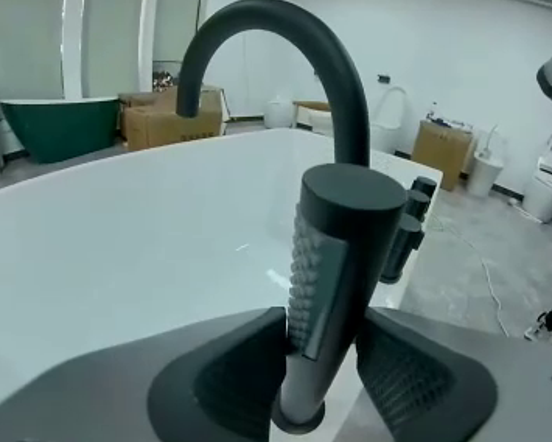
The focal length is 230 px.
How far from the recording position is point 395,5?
227.8cm

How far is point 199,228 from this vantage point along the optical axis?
835 millimetres

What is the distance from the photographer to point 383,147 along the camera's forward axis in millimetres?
2820

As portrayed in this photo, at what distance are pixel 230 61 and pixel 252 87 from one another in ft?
2.193

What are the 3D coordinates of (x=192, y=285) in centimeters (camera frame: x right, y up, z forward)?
(-29.0, -22.3, 81.6)

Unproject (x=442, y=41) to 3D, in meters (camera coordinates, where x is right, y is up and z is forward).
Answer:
(2.151, 2.387, 2.119)

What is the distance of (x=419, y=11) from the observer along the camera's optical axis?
2.123 metres

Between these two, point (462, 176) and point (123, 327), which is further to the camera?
point (462, 176)

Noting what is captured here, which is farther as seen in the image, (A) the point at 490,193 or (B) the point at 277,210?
(A) the point at 490,193

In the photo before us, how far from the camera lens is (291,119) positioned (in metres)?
3.828

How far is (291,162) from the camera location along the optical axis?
1106 mm

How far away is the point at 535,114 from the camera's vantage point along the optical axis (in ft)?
5.554

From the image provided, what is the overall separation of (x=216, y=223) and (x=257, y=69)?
4093mm

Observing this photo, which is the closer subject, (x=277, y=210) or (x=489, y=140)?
(x=277, y=210)

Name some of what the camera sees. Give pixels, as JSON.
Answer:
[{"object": "round holder", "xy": [296, 417]}]

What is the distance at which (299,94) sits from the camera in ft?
12.919

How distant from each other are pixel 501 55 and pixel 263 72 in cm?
391.7

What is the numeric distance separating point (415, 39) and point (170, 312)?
3911mm
